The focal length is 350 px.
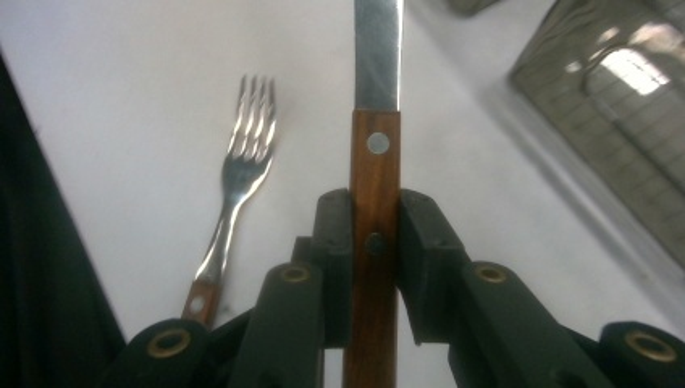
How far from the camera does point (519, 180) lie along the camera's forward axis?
0.604 feet

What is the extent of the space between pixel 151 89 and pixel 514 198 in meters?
0.210

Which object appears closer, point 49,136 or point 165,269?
point 165,269

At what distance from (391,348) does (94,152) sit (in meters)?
0.190

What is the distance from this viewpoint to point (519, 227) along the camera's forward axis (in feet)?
0.579

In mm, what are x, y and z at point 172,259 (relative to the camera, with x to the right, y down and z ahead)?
(-84, 32, 173)

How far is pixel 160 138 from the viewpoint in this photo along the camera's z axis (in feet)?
0.632

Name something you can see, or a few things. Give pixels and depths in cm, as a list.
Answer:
- knife (375, 122): 8.9 cm

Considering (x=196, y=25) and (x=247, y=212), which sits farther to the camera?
(x=196, y=25)

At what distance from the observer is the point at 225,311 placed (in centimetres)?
16.5

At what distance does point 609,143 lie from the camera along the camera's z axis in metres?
0.164

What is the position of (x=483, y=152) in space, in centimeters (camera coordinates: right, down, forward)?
(7.6, -2.2, 18.9)

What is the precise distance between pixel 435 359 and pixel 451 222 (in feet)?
0.213

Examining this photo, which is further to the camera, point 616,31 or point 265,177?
point 265,177

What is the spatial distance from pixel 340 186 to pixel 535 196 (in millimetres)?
101

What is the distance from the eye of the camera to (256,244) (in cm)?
17.5

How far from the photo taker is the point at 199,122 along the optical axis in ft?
0.642

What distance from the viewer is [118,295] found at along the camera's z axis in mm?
168
